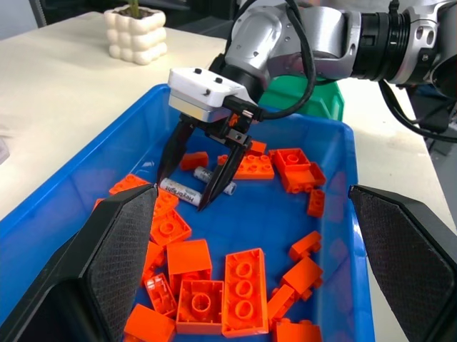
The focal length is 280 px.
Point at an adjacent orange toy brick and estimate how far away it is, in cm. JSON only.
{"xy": [245, 313], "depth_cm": 19.0}
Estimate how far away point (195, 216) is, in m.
0.267
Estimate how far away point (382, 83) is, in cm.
28.3
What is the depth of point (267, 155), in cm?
33.9
